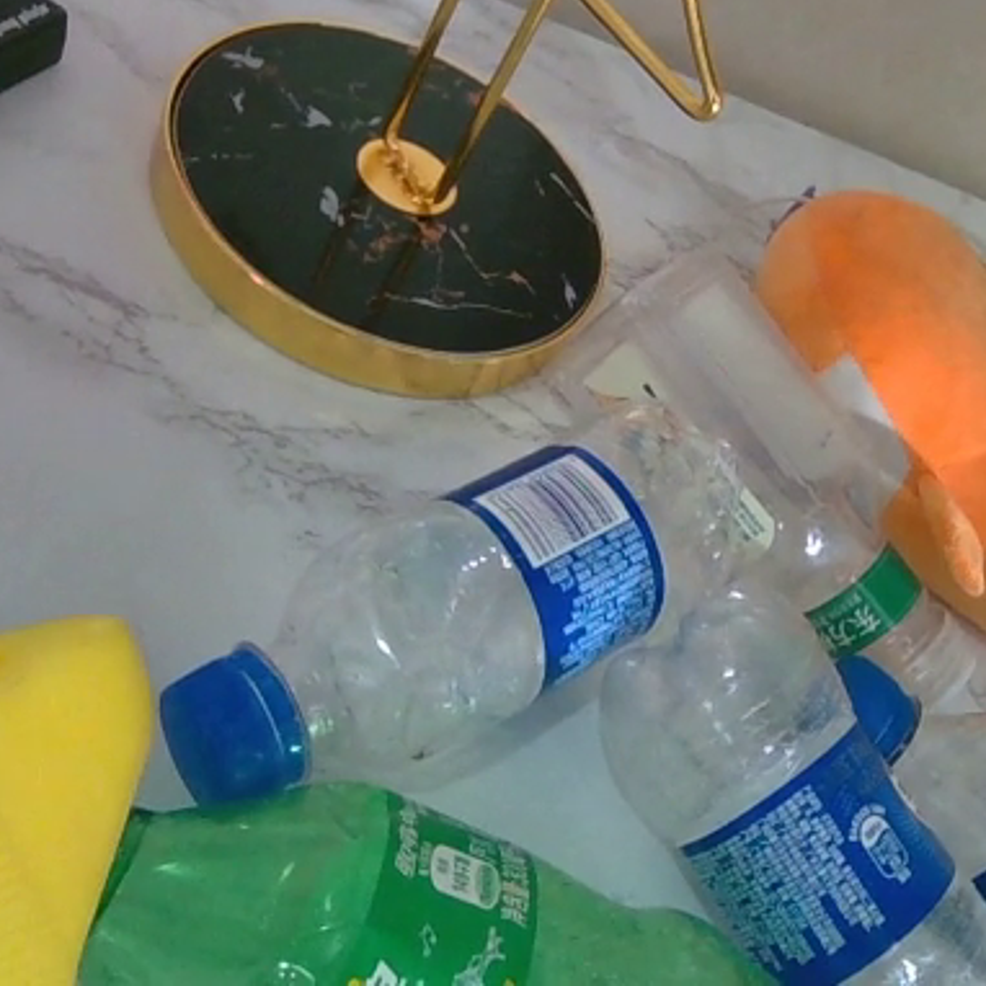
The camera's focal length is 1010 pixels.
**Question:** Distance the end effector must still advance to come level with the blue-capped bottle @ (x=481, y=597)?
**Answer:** 0.100 metres

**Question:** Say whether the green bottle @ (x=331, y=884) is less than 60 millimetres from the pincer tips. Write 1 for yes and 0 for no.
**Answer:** 0

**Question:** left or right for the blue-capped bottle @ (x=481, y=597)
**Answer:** left

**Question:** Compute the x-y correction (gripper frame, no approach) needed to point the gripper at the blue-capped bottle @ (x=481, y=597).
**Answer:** left: 0.038 metres; down: 0.083 metres

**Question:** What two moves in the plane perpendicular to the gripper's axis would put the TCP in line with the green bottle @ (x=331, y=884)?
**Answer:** left: 0.054 metres; down: 0.088 metres

